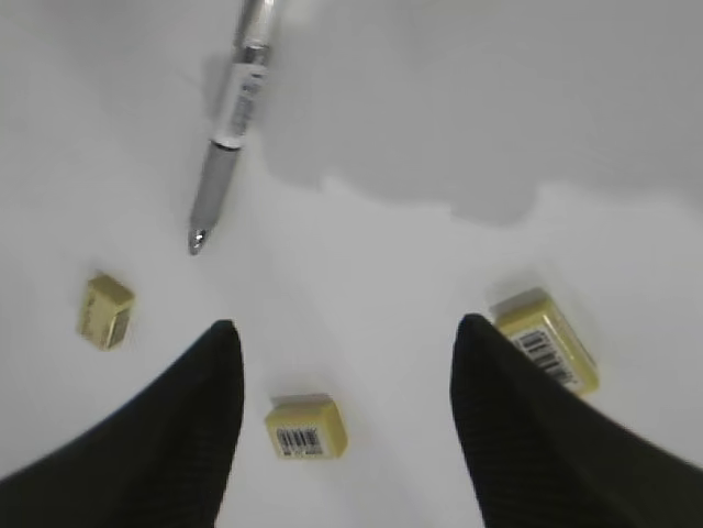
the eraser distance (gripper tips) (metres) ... 0.12
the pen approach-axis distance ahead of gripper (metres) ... 0.11
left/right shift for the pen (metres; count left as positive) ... 0.05
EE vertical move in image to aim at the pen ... up
